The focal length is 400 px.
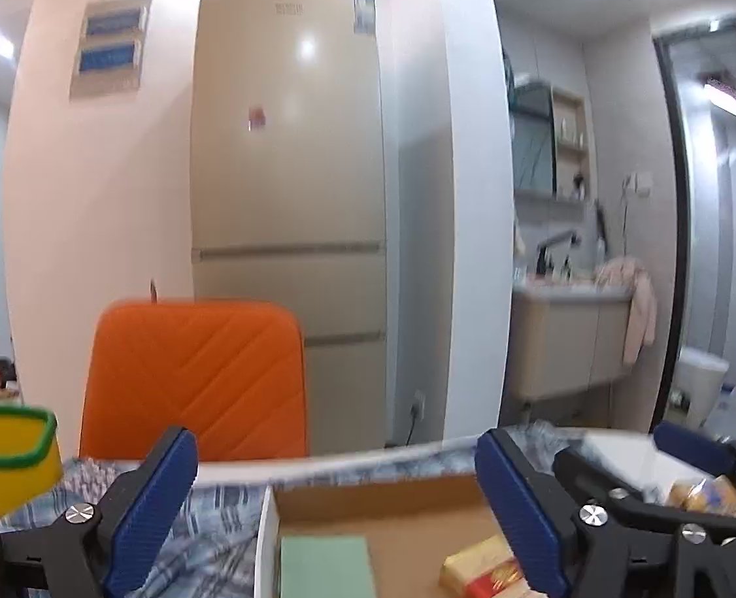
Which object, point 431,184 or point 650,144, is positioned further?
point 650,144

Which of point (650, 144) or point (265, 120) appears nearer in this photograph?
point (265, 120)

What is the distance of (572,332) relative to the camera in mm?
1439

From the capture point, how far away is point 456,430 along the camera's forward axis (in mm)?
1352

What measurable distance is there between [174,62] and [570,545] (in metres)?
1.753

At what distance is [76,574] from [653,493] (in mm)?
463

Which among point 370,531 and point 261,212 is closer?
point 370,531

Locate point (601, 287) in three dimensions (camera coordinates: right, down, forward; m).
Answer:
(1.002, -0.060, 1.511)

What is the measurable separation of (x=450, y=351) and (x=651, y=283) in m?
1.139

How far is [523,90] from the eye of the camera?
67.61 inches

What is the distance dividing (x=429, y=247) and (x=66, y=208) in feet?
4.615

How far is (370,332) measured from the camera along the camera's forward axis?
1.116 m

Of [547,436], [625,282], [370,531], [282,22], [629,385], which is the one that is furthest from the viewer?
[629,385]

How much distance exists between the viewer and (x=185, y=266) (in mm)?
1392

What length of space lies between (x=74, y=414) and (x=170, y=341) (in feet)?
4.373

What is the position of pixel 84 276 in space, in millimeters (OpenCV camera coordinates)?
(-1089, -102, 1274)

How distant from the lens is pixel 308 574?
9.78 inches

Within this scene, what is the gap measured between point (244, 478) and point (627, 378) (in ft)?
6.817

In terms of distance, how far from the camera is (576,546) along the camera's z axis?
6.1 centimetres

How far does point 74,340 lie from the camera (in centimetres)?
128.7

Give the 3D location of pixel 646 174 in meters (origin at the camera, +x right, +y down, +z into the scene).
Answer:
(1.443, -0.656, 1.633)

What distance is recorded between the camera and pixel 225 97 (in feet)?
2.986

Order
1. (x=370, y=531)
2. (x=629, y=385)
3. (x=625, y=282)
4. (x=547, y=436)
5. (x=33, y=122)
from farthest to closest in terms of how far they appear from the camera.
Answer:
(x=629, y=385)
(x=625, y=282)
(x=33, y=122)
(x=547, y=436)
(x=370, y=531)
